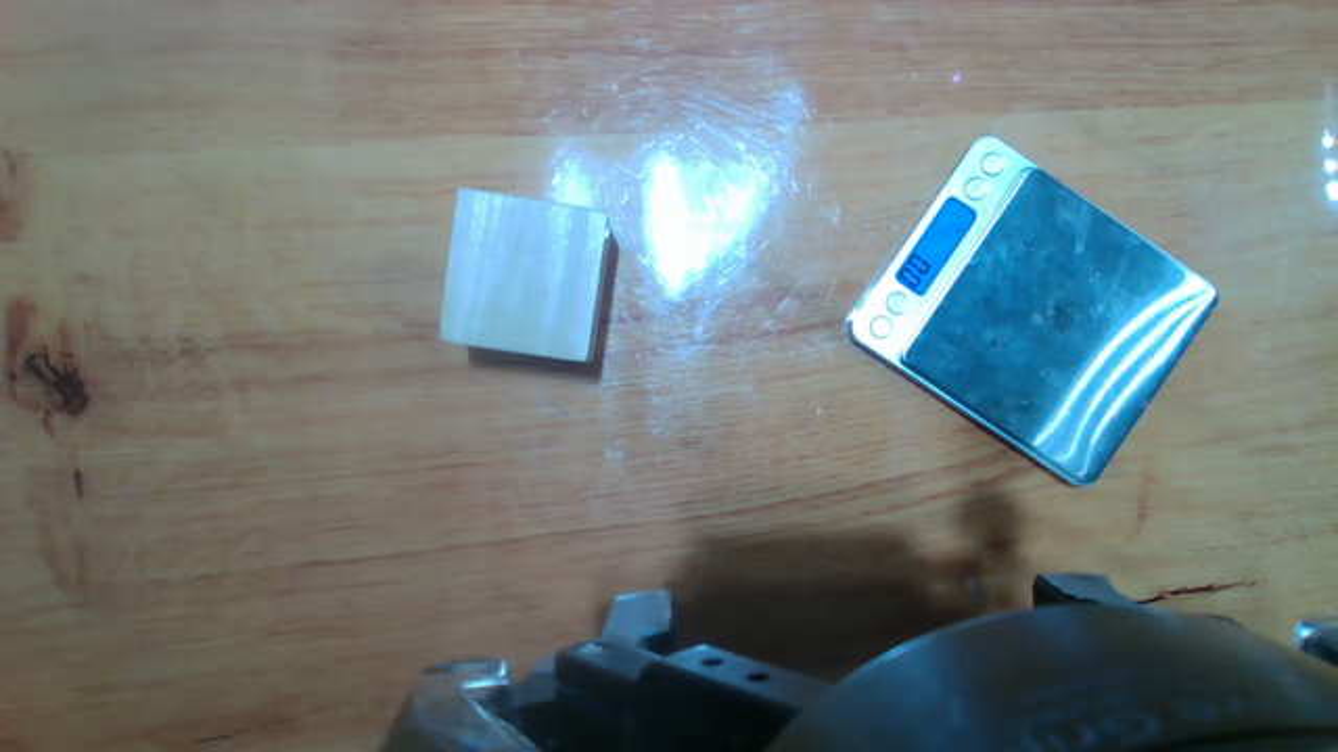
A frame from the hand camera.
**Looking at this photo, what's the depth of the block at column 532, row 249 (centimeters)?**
37.3 cm

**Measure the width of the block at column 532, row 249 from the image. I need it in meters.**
0.061 m

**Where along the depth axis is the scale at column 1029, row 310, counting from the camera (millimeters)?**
413 mm

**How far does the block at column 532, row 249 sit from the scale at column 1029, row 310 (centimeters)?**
21.5 cm

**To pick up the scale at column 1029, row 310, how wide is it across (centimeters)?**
12.6 cm

